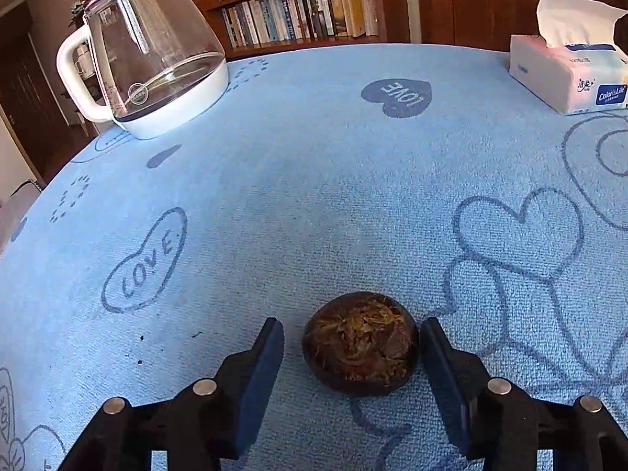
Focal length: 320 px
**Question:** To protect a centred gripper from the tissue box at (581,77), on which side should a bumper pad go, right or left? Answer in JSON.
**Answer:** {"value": "right"}

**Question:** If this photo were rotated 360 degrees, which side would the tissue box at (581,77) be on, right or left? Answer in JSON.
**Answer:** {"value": "right"}

